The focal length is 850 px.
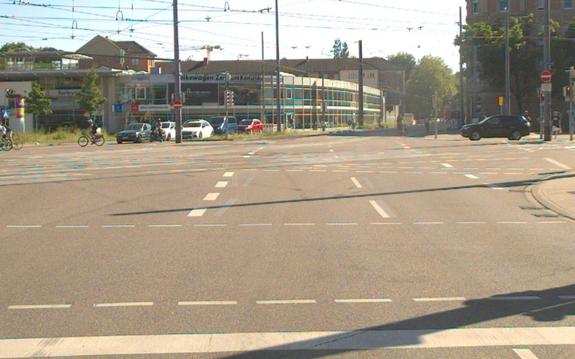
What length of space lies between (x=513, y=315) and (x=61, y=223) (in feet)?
27.3

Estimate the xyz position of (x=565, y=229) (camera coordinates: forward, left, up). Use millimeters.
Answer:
(12866, -4181, -713)

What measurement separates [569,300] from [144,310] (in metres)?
3.70

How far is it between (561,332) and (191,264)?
4.28 metres

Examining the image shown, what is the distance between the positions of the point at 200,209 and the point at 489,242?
596 cm

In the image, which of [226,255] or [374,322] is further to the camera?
[226,255]

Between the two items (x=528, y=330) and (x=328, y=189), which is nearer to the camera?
(x=528, y=330)

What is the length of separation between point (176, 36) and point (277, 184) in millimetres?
37859

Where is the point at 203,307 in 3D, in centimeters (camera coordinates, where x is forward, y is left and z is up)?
(743, 72, -105)

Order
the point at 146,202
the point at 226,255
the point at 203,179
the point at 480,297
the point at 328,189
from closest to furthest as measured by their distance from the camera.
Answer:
1. the point at 480,297
2. the point at 226,255
3. the point at 146,202
4. the point at 328,189
5. the point at 203,179

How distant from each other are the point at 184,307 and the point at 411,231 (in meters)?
5.70

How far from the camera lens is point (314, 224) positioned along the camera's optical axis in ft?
43.9

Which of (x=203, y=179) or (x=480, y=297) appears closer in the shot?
(x=480, y=297)

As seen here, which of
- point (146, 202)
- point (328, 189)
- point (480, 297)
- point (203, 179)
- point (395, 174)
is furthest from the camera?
point (395, 174)

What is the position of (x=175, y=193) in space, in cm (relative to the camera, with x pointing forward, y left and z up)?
(1885, 245, -29)

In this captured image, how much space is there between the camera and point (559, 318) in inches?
274

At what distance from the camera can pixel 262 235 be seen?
12147 millimetres

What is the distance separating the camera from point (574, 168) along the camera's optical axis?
2600 cm

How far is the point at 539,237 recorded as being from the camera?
471 inches

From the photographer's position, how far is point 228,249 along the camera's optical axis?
10.5m

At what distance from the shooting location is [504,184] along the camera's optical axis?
21.3m

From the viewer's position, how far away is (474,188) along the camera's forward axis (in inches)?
788

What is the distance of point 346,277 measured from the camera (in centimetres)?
871
